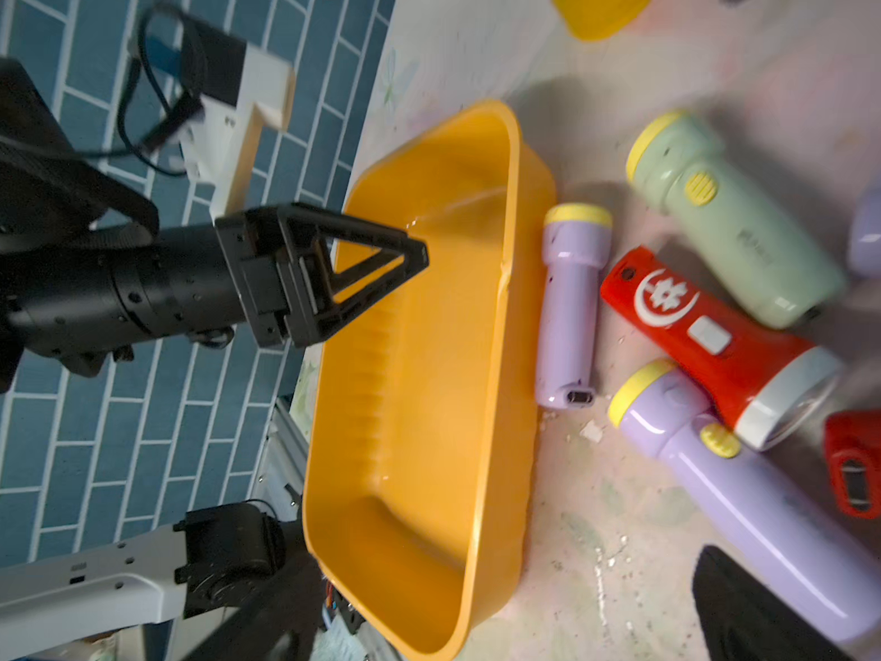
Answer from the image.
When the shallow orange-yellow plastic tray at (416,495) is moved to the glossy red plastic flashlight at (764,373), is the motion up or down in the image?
up
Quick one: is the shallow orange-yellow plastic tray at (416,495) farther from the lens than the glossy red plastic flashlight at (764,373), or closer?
farther
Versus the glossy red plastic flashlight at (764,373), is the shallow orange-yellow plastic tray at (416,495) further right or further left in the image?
left
